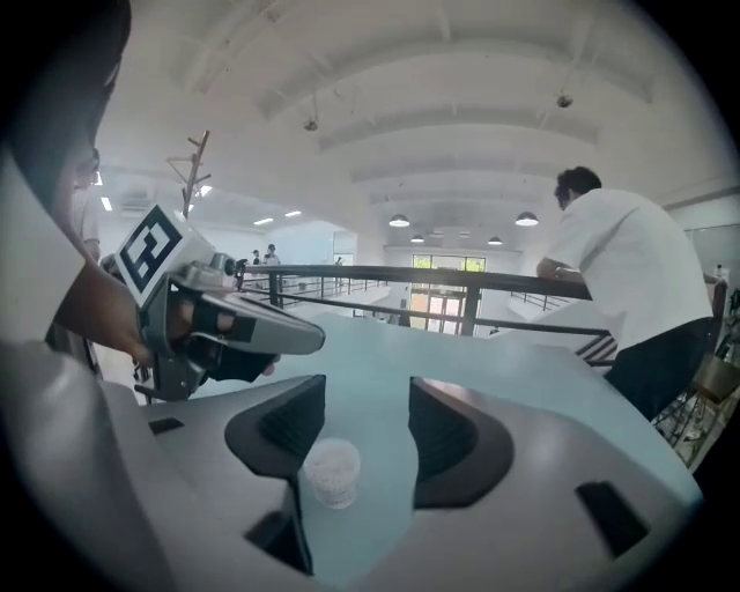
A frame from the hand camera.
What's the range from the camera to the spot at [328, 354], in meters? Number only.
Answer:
0.537
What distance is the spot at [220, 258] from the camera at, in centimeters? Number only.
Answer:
14.5
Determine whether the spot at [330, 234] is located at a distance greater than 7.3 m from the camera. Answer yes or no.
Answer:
no
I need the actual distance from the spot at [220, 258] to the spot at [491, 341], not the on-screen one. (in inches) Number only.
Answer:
33.2
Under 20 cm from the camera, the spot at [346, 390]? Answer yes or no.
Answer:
no
